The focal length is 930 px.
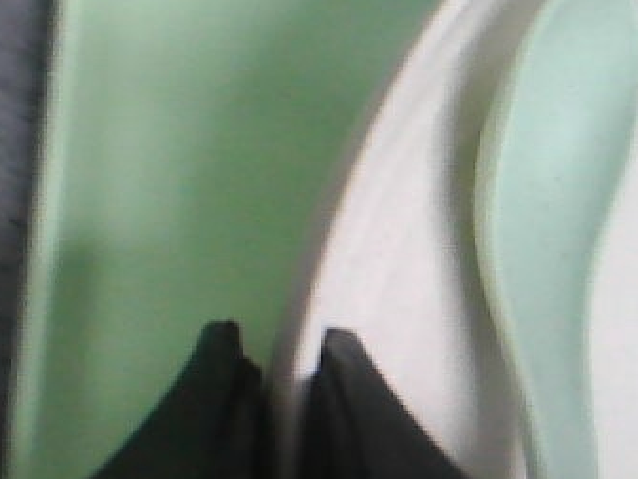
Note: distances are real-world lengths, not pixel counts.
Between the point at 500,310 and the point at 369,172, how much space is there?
6.0cm

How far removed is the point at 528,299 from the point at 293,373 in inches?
2.93

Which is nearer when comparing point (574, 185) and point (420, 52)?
point (420, 52)

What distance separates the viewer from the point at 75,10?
0.176m

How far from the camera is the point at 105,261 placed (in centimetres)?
18.2

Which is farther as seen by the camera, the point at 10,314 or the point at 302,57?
the point at 302,57

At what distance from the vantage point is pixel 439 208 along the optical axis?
16.5 cm

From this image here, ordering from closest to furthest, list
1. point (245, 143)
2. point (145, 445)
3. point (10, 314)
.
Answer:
point (145, 445), point (10, 314), point (245, 143)

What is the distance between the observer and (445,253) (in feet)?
0.545

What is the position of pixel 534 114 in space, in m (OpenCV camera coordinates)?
(0.040, -0.023, 0.172)

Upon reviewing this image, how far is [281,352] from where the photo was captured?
0.116m

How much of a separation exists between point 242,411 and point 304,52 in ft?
0.454

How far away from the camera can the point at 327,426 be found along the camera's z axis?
100 millimetres

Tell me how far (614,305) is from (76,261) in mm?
108

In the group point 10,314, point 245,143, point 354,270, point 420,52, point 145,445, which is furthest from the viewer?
point 245,143

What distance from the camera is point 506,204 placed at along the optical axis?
169 mm

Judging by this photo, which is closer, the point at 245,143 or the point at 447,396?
the point at 447,396

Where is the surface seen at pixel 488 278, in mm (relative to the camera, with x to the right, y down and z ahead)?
(30, 7, 169)

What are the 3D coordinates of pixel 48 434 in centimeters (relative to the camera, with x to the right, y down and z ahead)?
(-4.8, 3.4, 16.7)

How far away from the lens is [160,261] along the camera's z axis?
0.625 ft

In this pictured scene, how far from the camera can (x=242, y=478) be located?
84 mm

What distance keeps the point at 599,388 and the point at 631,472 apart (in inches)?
0.77
